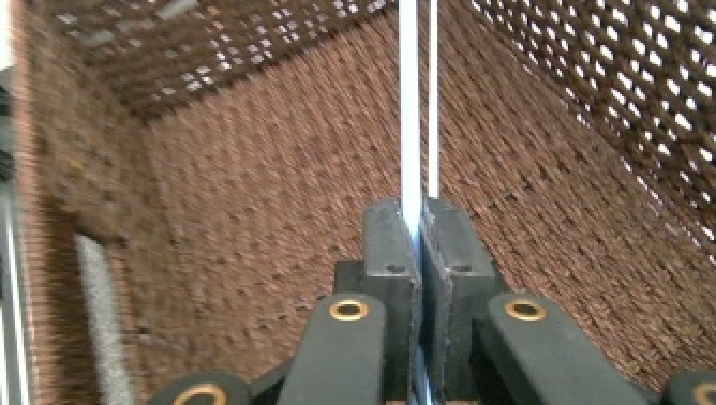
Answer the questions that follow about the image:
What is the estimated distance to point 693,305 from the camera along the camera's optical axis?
21.9 centimetres

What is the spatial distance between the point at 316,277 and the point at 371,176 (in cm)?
7.0

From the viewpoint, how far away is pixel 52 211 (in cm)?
18.0

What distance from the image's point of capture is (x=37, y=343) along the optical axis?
0.468 ft

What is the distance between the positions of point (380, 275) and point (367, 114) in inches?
9.41

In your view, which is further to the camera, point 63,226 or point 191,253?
point 191,253

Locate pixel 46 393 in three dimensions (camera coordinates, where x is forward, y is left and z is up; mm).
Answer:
(137, 93, -57)

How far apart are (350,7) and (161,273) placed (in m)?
0.223

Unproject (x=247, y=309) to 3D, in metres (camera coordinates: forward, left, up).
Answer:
(0.255, 0.061, -0.059)

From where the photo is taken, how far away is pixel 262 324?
24.9 cm

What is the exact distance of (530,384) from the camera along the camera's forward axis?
5.6 cm

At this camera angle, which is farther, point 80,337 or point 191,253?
point 191,253

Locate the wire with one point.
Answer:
(412,114)

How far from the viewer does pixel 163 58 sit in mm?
308

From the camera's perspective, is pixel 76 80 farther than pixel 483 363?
Yes

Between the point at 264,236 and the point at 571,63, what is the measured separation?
203mm

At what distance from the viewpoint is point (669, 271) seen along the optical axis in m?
0.228

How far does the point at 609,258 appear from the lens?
9.28 inches
